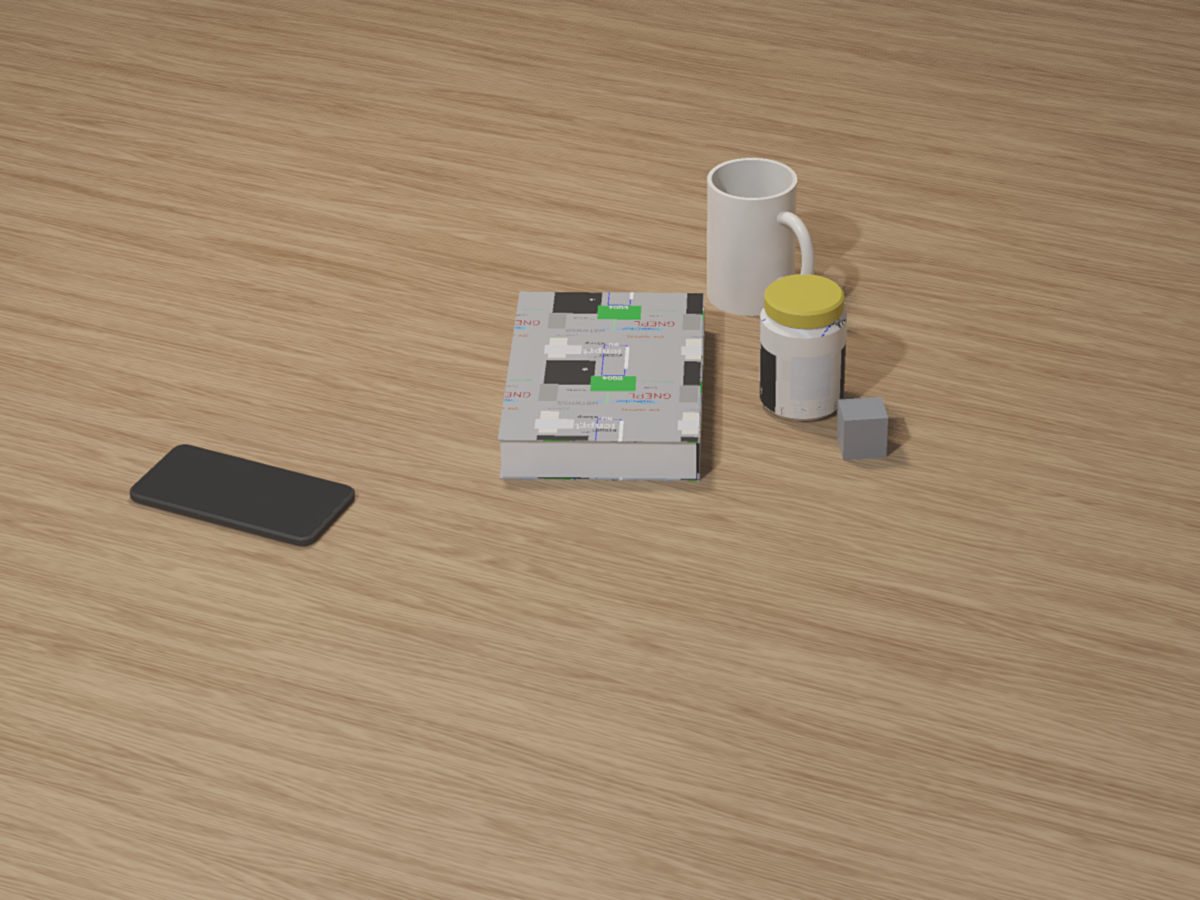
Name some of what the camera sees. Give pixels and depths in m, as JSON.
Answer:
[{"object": "phone", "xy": [243, 494], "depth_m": 1.958}, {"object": "jar", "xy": [802, 347], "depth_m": 1.997}]

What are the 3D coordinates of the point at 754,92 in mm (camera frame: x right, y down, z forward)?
(142, -329, 2506)

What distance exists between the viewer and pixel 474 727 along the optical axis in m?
1.75

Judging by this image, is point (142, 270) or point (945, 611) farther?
point (142, 270)

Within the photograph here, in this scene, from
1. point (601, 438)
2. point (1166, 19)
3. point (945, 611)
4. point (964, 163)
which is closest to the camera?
point (945, 611)

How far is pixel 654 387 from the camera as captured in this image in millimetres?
2019

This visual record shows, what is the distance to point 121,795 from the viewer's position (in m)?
1.70

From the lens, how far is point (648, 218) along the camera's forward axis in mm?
2308

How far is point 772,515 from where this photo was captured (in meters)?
1.94

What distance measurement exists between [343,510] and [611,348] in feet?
0.84

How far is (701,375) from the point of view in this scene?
6.671 feet

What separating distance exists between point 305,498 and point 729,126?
0.68 meters

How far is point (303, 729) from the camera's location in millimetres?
1747

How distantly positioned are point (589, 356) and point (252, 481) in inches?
10.82

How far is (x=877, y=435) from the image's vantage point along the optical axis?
1.99 m

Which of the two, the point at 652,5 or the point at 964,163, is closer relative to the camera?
the point at 964,163

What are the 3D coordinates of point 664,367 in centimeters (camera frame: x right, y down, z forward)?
(4.8, -6.2, 204.2)

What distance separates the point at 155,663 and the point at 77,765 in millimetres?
110
